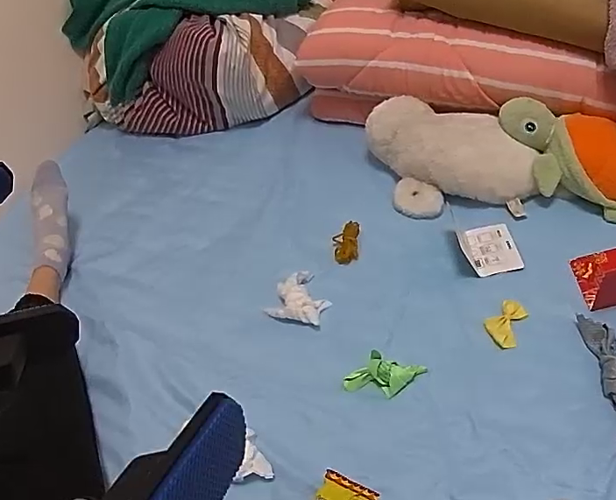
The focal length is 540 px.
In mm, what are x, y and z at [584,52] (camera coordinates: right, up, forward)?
(403, 307, 703)

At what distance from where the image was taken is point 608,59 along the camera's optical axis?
2.089 ft

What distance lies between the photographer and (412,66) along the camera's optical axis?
2.684ft

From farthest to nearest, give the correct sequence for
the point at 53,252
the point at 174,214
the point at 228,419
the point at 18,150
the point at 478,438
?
the point at 18,150
the point at 174,214
the point at 53,252
the point at 478,438
the point at 228,419

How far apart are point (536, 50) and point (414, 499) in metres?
0.657

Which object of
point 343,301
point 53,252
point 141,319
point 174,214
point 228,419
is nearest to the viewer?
point 228,419

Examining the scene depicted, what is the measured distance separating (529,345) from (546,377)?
0.159 feet

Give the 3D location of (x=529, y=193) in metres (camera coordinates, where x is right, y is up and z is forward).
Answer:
(0.320, 0.084, 0.737)

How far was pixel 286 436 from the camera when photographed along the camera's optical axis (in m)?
0.582

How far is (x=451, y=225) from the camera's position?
75.5 centimetres

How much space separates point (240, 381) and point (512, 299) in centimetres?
35.5

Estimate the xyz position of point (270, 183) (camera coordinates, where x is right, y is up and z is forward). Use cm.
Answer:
(-6.6, 11.1, 91.4)

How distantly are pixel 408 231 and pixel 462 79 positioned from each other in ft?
0.847

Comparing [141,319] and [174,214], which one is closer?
[141,319]

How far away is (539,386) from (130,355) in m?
0.531

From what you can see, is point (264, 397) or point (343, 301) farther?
point (343, 301)

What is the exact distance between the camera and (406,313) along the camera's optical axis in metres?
0.664

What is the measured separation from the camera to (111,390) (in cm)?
67.9

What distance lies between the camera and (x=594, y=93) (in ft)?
2.299

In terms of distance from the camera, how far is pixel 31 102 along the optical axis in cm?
110.4

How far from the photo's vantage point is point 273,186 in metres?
0.908

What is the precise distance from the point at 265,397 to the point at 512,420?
0.932 ft

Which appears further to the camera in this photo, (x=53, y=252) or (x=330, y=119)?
(x=330, y=119)
